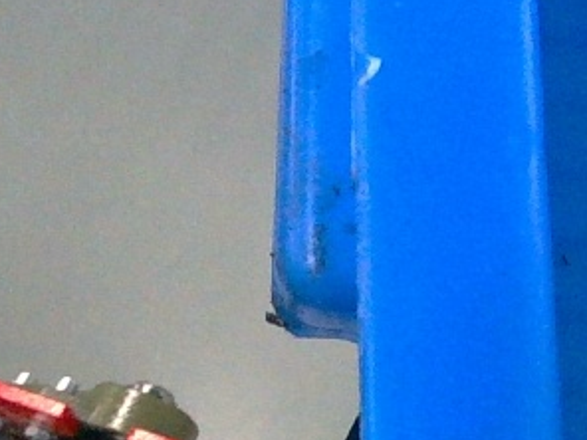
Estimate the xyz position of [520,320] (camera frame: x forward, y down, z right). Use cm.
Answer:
(6.2, 0.8, 1.8)

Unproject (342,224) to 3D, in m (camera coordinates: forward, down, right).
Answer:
(0.075, 0.000, 0.005)

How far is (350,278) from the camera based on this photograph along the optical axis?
7.5cm

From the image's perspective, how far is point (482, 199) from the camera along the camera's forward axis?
65 mm

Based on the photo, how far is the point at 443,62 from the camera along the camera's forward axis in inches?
2.65

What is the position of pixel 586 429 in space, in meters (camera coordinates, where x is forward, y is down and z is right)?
(0.211, 0.057, 0.080)

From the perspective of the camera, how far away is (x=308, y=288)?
0.076 meters

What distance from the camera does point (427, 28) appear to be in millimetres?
68

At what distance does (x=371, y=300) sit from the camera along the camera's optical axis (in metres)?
0.063

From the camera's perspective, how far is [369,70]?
67 mm

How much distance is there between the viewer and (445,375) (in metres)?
0.062

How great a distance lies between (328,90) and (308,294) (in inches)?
0.76

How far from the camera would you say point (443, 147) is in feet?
0.216

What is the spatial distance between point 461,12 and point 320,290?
1.10 inches
